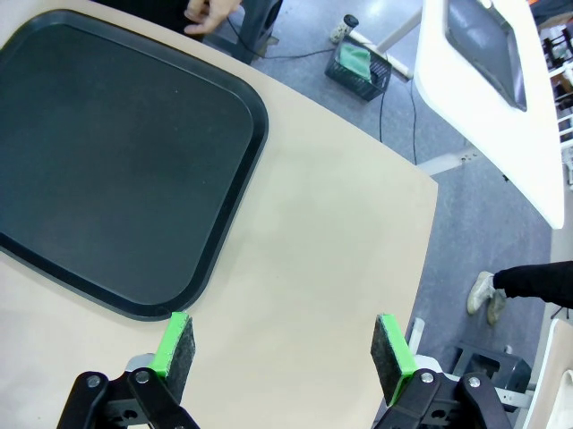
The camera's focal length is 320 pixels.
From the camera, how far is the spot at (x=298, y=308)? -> The depth is 332 millimetres.
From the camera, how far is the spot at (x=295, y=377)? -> The depth is 319 millimetres.
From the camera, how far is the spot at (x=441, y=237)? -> The depth is 1588 millimetres.
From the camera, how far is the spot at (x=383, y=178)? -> The depth is 399 millimetres.
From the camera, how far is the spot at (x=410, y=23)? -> The depth is 1282 millimetres.
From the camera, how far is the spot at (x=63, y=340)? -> The depth is 240 millimetres.
